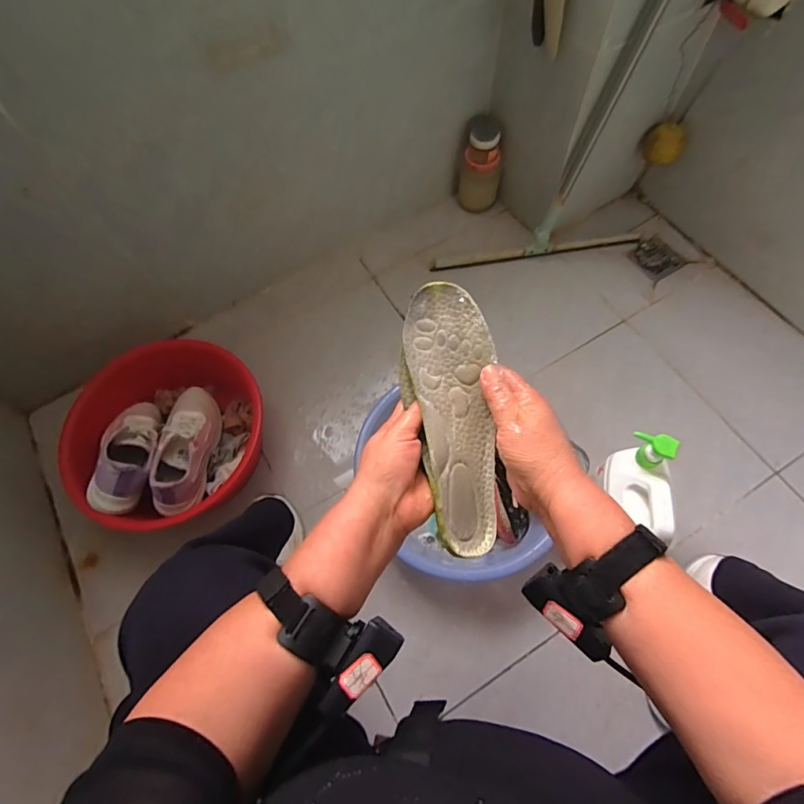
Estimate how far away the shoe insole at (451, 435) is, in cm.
38.6
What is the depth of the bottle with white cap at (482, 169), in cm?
104.7
